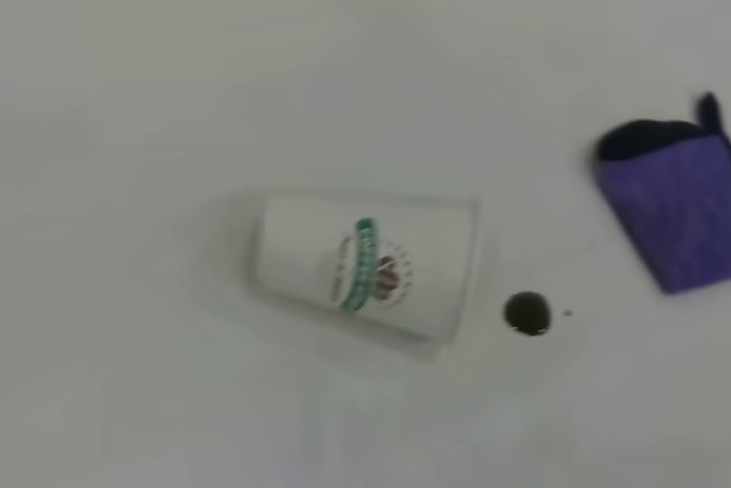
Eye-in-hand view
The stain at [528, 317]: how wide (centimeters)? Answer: 3.1 cm
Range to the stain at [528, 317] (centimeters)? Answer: 58.8 cm
